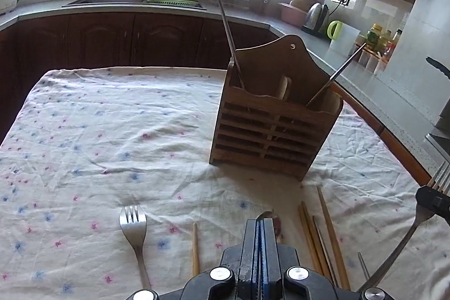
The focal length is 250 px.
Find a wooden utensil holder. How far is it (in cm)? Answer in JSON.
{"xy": [264, 132], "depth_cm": 30.9}
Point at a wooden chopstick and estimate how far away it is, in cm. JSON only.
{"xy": [343, 274], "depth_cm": 25.5}
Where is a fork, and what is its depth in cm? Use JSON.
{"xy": [131, 218], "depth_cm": 22.6}
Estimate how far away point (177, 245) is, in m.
0.23
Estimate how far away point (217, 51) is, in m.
1.23
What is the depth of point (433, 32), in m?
0.67
